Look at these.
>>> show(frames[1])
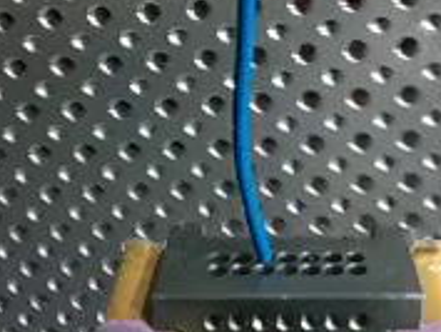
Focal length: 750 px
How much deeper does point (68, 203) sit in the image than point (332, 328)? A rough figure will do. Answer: 0.23 m farther.
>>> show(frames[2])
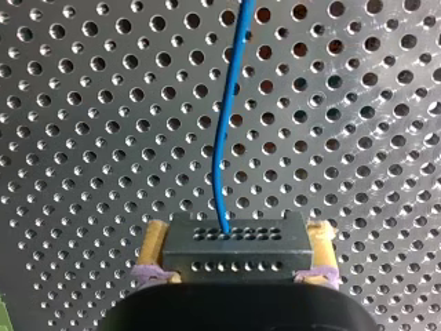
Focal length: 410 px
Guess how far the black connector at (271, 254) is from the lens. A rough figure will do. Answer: 0.11 m, roughly.
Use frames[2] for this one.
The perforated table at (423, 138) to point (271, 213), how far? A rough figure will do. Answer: Looks like 0.11 m.
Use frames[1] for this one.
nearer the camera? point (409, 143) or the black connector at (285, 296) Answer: the black connector at (285, 296)
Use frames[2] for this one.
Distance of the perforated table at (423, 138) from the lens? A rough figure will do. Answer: The perforated table at (423, 138) sits about 0.26 m away.
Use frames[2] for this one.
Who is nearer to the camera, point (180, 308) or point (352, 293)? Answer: Point (180, 308) is nearer the lens.
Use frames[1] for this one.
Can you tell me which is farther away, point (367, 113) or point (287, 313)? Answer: Looks like point (367, 113).
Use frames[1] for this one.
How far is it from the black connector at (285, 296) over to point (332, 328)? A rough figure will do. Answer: Best guess: 0.01 m.
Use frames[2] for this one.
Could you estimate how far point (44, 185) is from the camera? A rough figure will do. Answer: Point (44, 185) sits about 0.30 m away.
